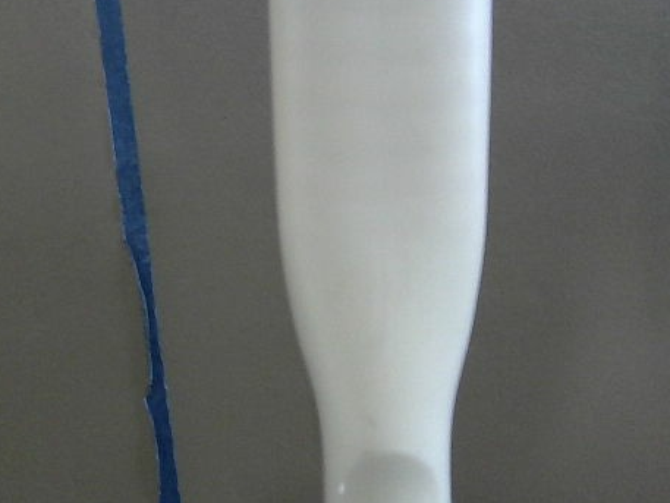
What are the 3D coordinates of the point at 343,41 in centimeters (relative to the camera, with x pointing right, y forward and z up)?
(0.2, 13.8, 4.3)

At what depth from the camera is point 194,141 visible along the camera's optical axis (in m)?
0.260

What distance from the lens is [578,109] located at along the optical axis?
0.803 ft

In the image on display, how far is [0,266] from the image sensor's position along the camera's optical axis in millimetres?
276

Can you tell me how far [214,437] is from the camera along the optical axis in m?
0.279

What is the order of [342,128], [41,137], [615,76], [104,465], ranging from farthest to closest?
[104,465], [41,137], [615,76], [342,128]

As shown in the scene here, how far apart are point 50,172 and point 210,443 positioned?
0.127 m

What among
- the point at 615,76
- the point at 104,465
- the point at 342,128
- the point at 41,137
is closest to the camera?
the point at 342,128

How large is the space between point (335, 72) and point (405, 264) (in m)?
0.042

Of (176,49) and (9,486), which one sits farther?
(9,486)

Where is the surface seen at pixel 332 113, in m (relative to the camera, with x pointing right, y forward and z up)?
(-0.001, 0.139, 0.029)

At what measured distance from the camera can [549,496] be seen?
10.61 inches

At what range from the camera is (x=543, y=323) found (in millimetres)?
259

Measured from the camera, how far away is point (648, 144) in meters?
0.244

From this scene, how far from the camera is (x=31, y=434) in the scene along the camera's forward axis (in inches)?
11.28

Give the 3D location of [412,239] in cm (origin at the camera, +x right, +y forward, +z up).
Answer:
(1.6, 13.8, 0.2)

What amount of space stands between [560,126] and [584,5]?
4.4 centimetres

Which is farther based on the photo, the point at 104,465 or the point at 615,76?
the point at 104,465

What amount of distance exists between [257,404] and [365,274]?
15.3 cm

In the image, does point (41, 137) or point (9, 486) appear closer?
point (41, 137)

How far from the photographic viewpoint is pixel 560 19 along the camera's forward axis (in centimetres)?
24.0

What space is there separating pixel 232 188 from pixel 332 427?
0.139 metres

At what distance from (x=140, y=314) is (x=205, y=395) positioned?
0.138 feet
